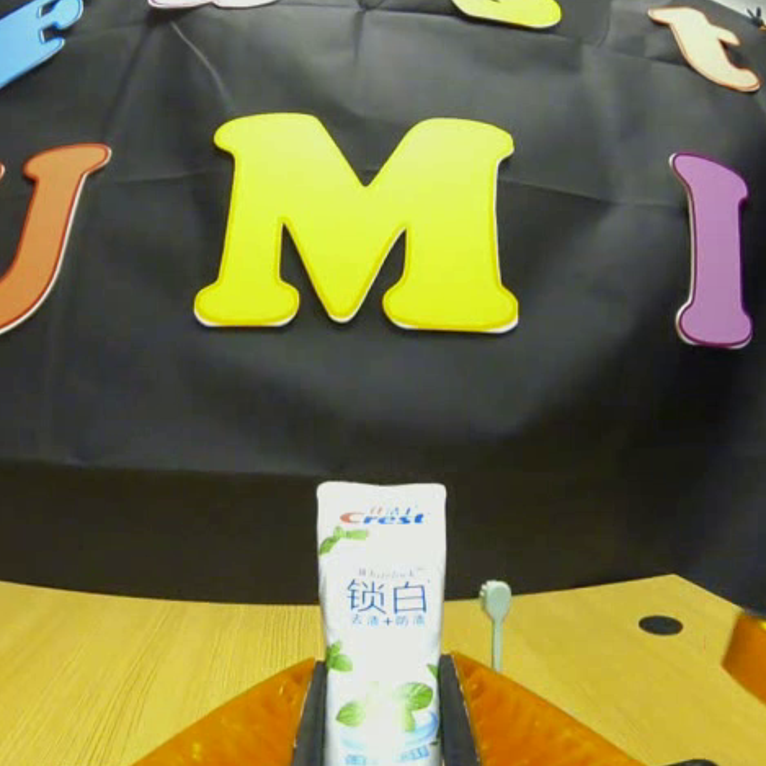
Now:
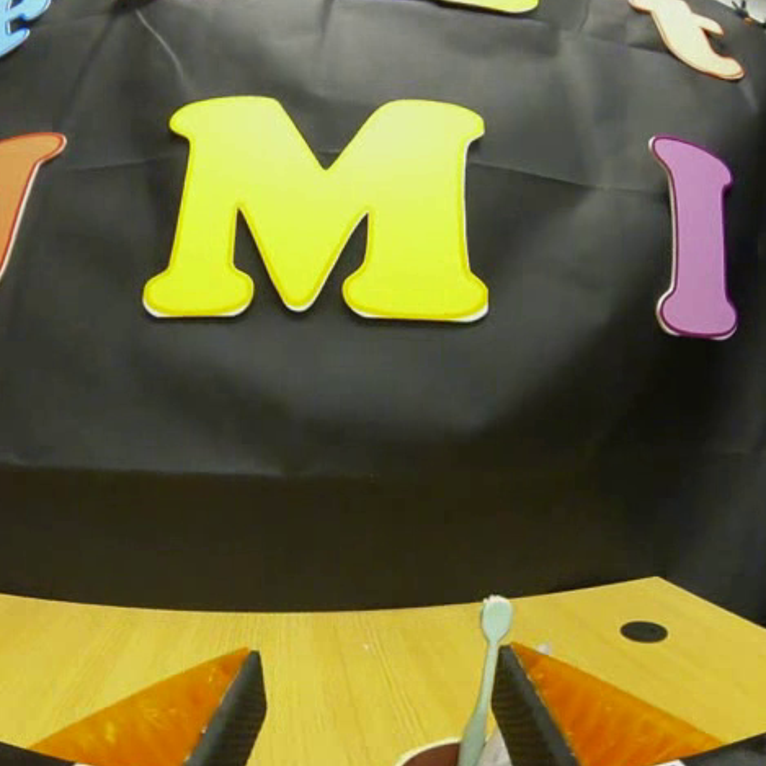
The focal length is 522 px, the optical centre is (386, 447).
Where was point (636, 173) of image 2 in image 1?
[657, 189]
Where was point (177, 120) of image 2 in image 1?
[220, 135]
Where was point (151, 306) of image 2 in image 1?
[202, 315]
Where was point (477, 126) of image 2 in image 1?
[507, 145]
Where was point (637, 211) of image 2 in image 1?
[658, 225]
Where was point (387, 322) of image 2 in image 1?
[425, 333]
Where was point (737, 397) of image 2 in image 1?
[753, 403]
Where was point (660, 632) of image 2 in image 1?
[676, 626]
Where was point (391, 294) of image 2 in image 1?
[428, 307]
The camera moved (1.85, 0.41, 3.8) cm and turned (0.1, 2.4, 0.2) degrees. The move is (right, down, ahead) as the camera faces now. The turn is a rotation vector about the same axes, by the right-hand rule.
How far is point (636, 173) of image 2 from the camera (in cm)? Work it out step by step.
In image 1: (657, 189)
Lens distortion: too large to triangulate
Depth by eye ≈ 55.6 cm
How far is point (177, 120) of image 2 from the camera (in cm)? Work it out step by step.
In image 1: (220, 135)
Lens distortion: too large to triangulate
Depth by eye ≈ 43.6 cm
